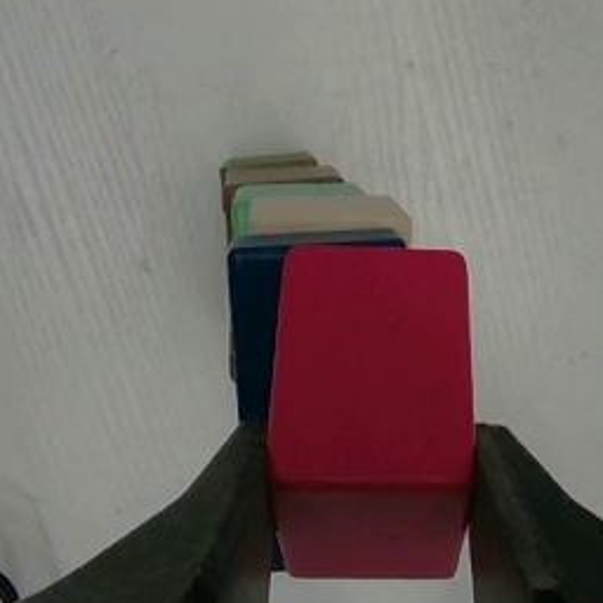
The width across the red roof block near <373, 399> works out to 2.9 centimeters.
At its longest, the red roof block near <373, 399> measures roughly 5.3 centimeters.
The distance from the camera to the red roof block near <373, 399> is 13.7 centimeters.
